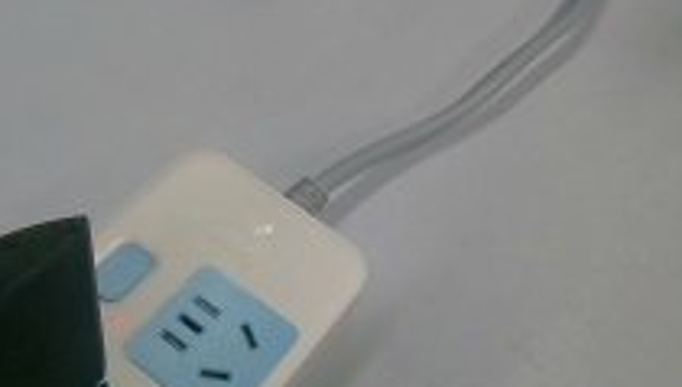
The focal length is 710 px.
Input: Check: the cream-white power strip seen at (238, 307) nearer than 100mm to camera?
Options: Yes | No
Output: No
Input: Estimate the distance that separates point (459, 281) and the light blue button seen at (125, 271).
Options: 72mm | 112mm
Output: 112mm
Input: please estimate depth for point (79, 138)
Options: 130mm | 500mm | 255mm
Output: 255mm
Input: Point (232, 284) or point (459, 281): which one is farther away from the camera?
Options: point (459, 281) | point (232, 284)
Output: point (459, 281)
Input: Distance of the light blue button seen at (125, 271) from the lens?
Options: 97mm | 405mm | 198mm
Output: 198mm
